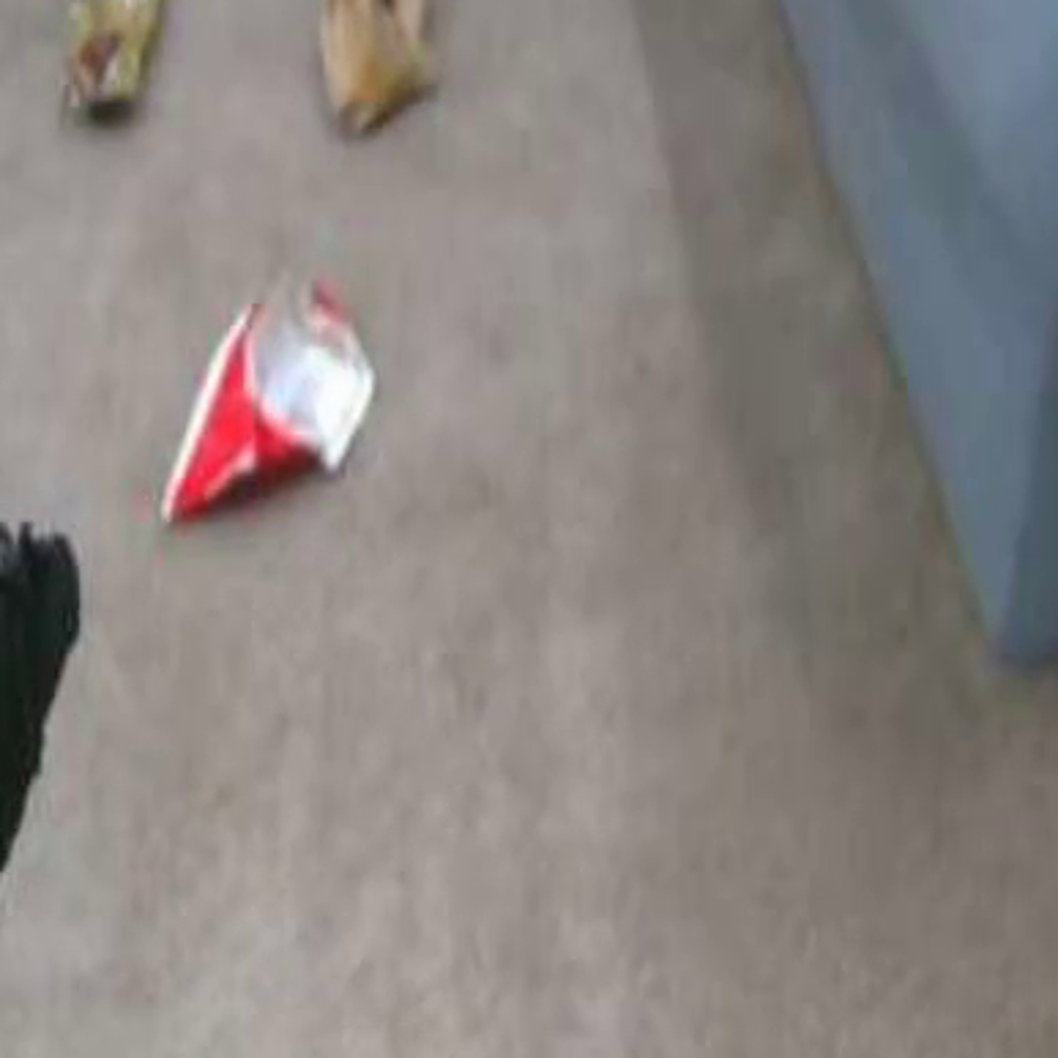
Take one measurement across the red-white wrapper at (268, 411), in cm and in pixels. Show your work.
Real span ~ 9.7 cm
Opposite edges: (201, 388), (350, 441)
Apparent span = sqrt((350 - 201)**2 + (441 - 388)**2) = 158 px
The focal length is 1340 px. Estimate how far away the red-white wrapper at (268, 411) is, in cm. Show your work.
Distance from the camera = focal length * real span / apparent span = 1340 * 9.7 / 158 = 82.3 cm
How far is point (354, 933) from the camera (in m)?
0.618
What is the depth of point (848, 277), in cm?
86.4
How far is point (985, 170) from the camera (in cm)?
57.4
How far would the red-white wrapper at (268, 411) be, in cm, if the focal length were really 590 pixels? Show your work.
Distance from the camera = focal length * real span / apparent span = 590 * 9.7 / 158 = 36.2 cm
